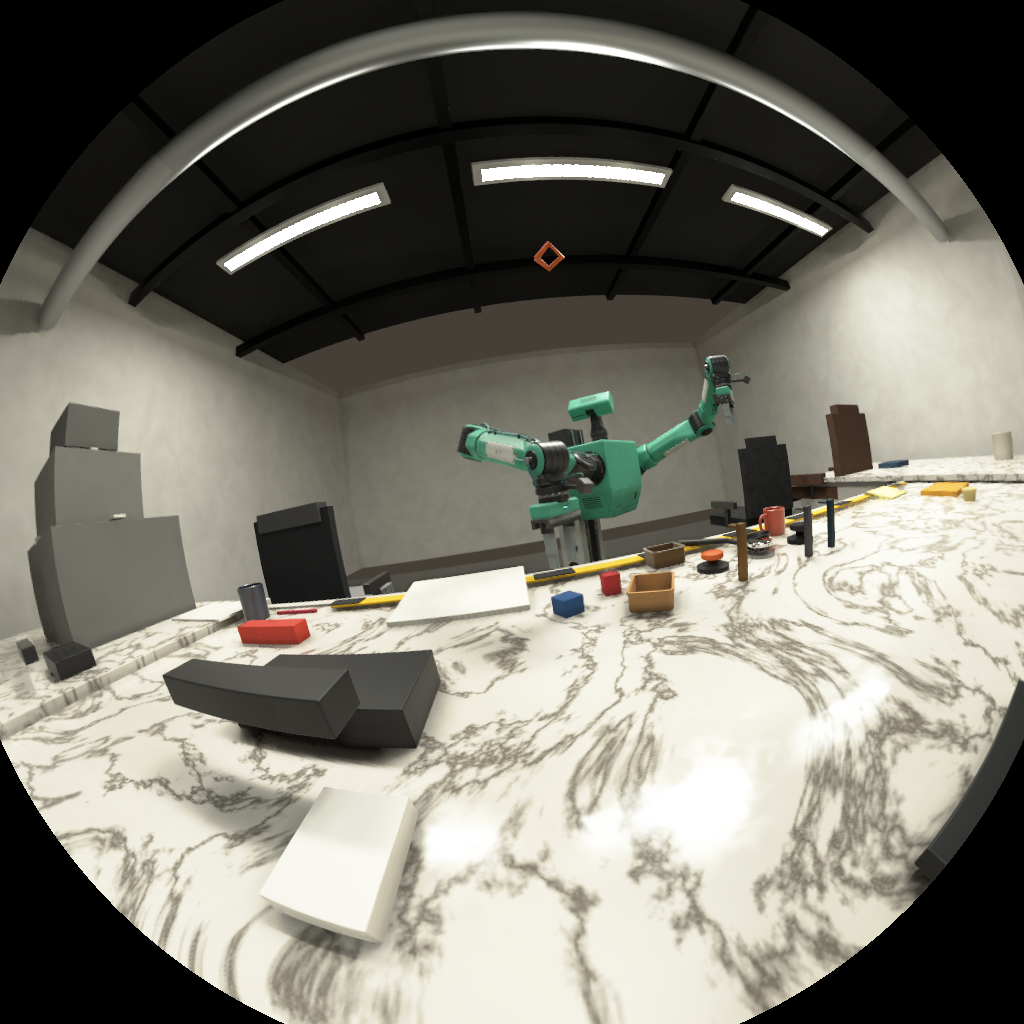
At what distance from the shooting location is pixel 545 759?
27.5cm

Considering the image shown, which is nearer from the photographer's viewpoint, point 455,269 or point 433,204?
point 433,204

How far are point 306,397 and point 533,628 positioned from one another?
6.518m

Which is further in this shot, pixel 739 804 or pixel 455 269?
pixel 455 269

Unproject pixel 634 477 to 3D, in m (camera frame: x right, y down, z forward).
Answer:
(0.522, -0.147, 1.370)

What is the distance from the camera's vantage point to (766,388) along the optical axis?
15.389ft

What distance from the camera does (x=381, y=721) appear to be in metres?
0.307

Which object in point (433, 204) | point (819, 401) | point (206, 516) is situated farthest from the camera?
point (819, 401)

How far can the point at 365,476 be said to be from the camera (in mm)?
6782

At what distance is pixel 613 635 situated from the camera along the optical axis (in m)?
0.537

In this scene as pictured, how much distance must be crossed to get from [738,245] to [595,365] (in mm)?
4092

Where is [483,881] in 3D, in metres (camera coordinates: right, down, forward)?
(-0.020, 0.265, 0.136)

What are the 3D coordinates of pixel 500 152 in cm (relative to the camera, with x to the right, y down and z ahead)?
(-9.7, -304.8, 169.0)

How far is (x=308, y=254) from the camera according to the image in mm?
2383

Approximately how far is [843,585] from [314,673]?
2.741ft

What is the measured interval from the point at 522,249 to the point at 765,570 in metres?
4.215

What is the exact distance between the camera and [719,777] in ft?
0.615

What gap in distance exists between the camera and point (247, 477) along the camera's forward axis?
3.585 metres

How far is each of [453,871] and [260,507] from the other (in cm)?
506.5

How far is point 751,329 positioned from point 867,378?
2.697m

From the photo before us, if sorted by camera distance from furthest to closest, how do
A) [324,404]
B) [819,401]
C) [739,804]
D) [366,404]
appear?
[366,404]
[324,404]
[819,401]
[739,804]

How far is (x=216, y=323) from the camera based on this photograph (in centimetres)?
270.9
